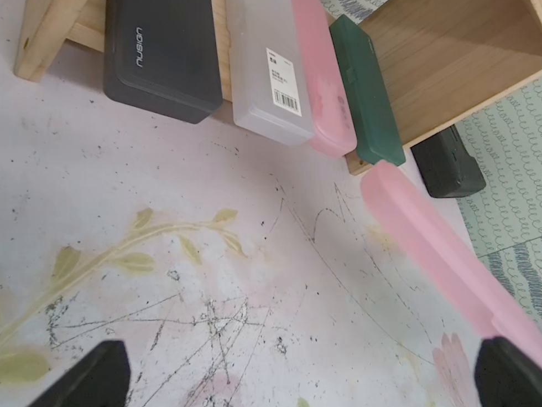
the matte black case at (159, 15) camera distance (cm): 23.4
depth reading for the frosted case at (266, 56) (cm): 30.3
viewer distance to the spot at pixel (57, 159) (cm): 25.8
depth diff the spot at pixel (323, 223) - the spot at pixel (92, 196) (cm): 16.9
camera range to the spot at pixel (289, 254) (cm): 37.8
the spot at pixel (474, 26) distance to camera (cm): 39.6
